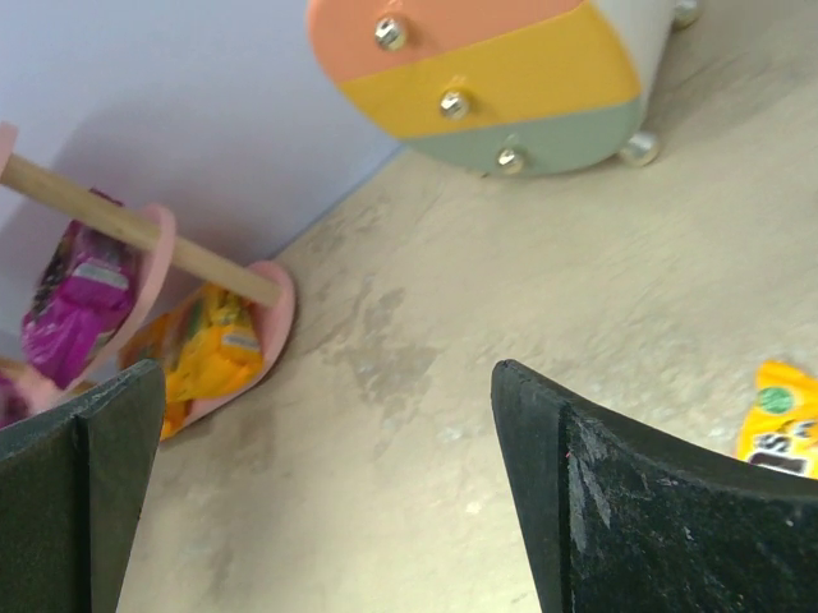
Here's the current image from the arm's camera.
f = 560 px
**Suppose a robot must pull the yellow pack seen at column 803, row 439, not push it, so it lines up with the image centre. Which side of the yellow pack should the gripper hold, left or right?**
left

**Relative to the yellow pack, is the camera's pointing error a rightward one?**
no

